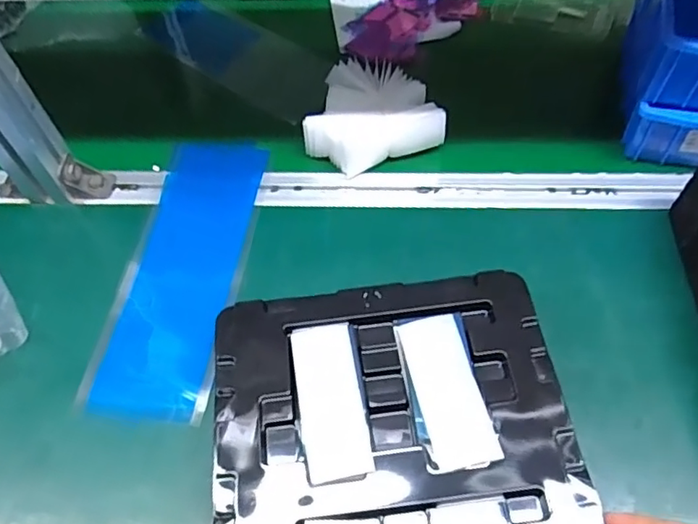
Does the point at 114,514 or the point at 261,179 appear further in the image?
the point at 261,179

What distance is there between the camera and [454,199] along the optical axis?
0.515 meters

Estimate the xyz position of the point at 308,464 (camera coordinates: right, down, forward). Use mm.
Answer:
(-24, 122, 347)

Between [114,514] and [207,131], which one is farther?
[207,131]

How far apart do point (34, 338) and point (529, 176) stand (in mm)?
441

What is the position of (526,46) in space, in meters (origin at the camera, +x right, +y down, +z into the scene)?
(0.203, -0.245, 0.656)

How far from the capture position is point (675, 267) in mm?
450

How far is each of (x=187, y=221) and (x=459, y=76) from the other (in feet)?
1.219

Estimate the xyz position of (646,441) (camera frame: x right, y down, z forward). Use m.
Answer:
(0.199, 0.120, 0.385)

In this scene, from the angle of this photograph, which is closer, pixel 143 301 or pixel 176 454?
pixel 176 454

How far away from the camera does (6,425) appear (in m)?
0.414

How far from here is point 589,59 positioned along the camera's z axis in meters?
0.641

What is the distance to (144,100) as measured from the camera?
781 millimetres

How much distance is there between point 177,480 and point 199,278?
161mm

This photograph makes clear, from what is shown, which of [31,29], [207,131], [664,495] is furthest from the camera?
[207,131]

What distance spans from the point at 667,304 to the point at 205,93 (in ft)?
2.064

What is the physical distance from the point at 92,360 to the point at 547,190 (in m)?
0.407

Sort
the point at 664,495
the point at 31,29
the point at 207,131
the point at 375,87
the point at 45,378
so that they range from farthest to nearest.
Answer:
the point at 207,131 → the point at 31,29 → the point at 375,87 → the point at 45,378 → the point at 664,495

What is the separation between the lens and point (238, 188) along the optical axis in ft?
1.707

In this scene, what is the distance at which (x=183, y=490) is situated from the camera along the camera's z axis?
14.97 inches

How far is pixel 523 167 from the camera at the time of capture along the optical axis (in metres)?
0.546

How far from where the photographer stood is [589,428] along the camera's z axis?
391 mm

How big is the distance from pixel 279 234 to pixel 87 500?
245 mm
